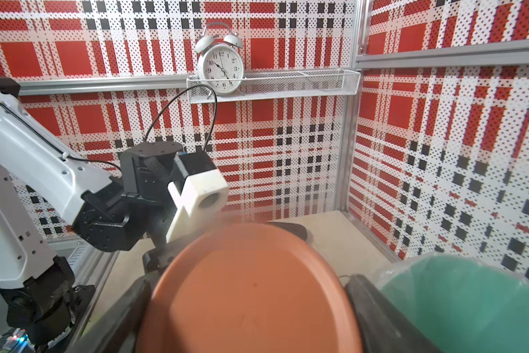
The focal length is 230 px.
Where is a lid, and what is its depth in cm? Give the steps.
Position in the image: (248, 309)
Edge pixels: (151, 299), (347, 299)
Size in the image = 347 - 151 = 196 px
Actual size: about 6.8 cm
Depth = focal length * actual size / size in the image = 230 * 6.8 / 196 = 8.0 cm
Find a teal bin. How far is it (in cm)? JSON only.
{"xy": [494, 320], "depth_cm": 22.1}
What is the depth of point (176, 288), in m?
0.082
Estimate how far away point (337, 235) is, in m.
0.681
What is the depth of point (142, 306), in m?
0.082
